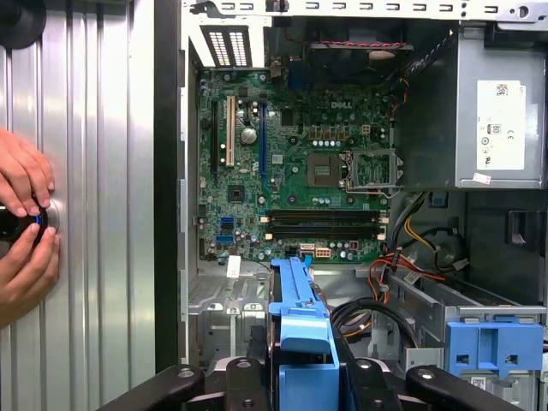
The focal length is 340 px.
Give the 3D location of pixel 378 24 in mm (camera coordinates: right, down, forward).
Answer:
(88, -155, 281)

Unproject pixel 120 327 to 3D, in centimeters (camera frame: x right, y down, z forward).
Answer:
(-20.9, 16.0, 45.6)

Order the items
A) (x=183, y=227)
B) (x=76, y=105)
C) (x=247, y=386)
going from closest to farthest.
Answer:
(x=247, y=386) → (x=183, y=227) → (x=76, y=105)

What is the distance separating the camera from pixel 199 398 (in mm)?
96

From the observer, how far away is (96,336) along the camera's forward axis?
45.6cm

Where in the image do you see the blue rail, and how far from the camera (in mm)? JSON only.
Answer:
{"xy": [295, 312], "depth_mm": 131}

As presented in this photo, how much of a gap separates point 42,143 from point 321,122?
0.368m

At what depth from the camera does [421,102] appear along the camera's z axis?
1.182 ft

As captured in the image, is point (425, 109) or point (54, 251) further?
point (54, 251)

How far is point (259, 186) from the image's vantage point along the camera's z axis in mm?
433

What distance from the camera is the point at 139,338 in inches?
18.03

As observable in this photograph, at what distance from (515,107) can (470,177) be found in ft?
0.238

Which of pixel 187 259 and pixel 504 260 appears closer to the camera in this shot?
pixel 187 259

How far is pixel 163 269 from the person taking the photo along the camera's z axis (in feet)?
0.914

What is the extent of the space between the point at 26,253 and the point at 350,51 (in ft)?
1.394

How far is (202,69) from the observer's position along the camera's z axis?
0.420m

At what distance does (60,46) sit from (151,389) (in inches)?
19.68

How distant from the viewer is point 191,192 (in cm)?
39.0
